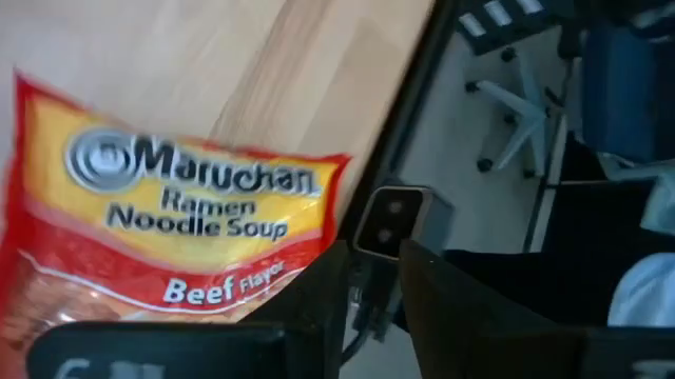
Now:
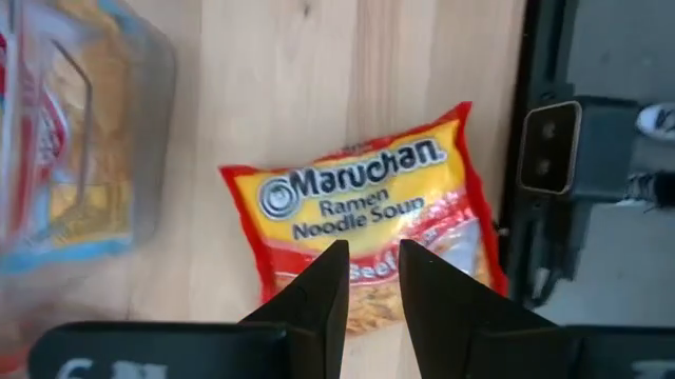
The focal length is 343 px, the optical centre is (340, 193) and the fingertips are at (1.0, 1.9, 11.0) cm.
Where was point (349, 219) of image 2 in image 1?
[196, 222]
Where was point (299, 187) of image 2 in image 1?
[144, 159]
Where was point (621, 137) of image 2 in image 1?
[441, 226]
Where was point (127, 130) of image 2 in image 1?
out of view
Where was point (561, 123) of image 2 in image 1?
[406, 204]
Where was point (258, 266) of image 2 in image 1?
[4, 250]
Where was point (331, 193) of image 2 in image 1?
[185, 183]
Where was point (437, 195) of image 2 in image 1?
[301, 228]
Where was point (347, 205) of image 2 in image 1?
[199, 206]
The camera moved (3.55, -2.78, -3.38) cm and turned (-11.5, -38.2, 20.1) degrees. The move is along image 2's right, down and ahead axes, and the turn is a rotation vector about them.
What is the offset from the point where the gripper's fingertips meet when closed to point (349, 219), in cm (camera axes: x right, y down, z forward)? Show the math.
In image 1: (196, 222)
Lens distortion: small
Without the rotation = (196, 222) rotated by (11.5, 38.2, -20.1) degrees = (437, 157)
Shift in x = 437 - 349 = 88 px
Pixels from centre = 437 - 340 = 97 px
Depth = (focal length × move right - pixels from centre × move ahead) / shift = (343 × 3.55 - 97 × (-3.38)) / 88 = (1217.65 - (-327.86)) / 88 = 1545.51 / 88 = 17.6 cm
Right of the camera = (x - centre x) × depth / focal length = (349 - 340) × 17.6 / 343 = 0.5 cm
Down from the camera = (y - centre y) × depth / focal length = (219 - 193) × 17.6 / 343 = 1.3 cm
From the fingertips = (right, down, depth) - fingertips = (0.5, 1.3, 17.6) - (1.0, 1.9, 11.0) = (-0.5, -0.6, 6.6) cm
Between the fingers? no
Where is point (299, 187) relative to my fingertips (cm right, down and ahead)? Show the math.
In image 1: (144, 159)
Lens distortion: small
Without the rotation = (144, 159) rotated by (11.5, 38.2, -20.1) degrees = (374, 120)
Shift in x = 374 - 299 = 75 px
Pixels from centre = 374 - 340 = 34 px
Depth = (focal length × move right - pixels from centre × move ahead) / shift = (343 × 3.55 - 34 × (-3.38)) / 75 = (1217.65 - (-114.92)) / 75 = 1332.57 / 75 = 17.8 cm
Right of the camera = (x - centre x) × depth / focal length = (299 - 340) × 17.8 / 343 = -2.1 cm
Down from the camera = (y - centre y) × depth / focal length = (187 - 193) × 17.8 / 343 = -0.3 cm
From the fingertips = (right, down, depth) - fingertips = (-2.1, -0.3, 17.8) - (1.0, 1.9, 11.0) = (-3.1, -2.2, 6.8) cm
Between the fingers? no
